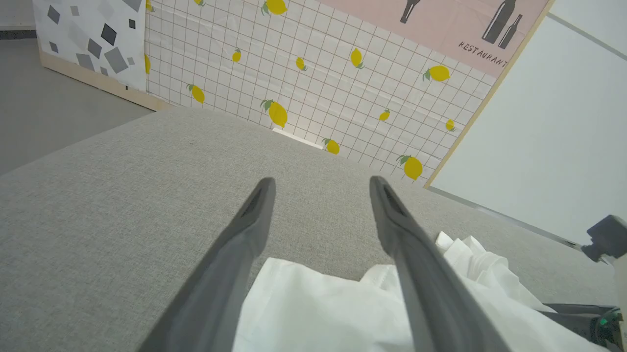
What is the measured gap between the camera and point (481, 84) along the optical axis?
0.808m

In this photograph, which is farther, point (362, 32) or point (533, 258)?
point (362, 32)

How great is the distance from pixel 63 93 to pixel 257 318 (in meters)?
1.325

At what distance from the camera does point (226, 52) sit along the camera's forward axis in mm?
880

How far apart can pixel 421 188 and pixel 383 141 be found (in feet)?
1.675

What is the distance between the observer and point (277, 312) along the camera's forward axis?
18.4 cm

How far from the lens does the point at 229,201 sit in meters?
0.268

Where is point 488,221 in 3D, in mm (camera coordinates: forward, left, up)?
(443, -330, -105)

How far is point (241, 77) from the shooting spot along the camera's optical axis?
36.06 inches

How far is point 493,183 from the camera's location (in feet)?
3.664

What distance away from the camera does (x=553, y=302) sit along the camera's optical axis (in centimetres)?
29.8

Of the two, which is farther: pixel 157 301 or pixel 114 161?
pixel 114 161

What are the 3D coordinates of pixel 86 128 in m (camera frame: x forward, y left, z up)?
(0.823, 0.808, 0.136)

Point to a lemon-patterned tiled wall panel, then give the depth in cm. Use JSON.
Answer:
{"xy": [303, 68], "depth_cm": 86.6}

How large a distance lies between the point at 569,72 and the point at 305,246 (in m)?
1.223

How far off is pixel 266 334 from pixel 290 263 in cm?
5.9

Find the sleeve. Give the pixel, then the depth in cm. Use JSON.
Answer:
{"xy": [313, 308], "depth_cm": 18.5}

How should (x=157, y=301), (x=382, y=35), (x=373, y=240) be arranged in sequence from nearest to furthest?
(x=157, y=301) → (x=373, y=240) → (x=382, y=35)

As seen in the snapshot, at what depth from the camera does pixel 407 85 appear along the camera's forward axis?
2.763 feet
